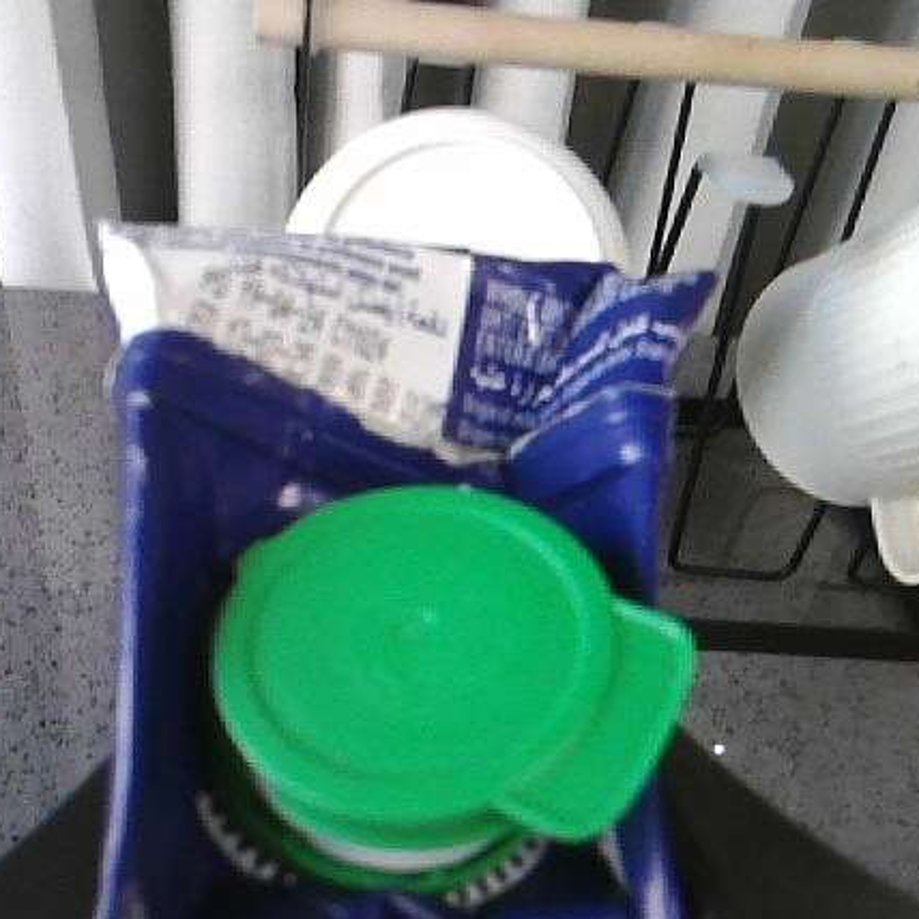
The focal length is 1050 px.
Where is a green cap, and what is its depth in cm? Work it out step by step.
Pixel: (430, 655)
Edges: (386, 490), (514, 853)
Span in pixels = √((514 - 386)² + (853 - 490)²) = 385 px
Physical span ≈ 2.9 cm
Distance from the camera = focal length × physical span / span in pixels = 1050 × 2.9 / 385 = 7.9 cm
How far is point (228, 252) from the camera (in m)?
0.09
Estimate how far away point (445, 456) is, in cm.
9.2
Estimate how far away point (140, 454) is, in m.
0.07
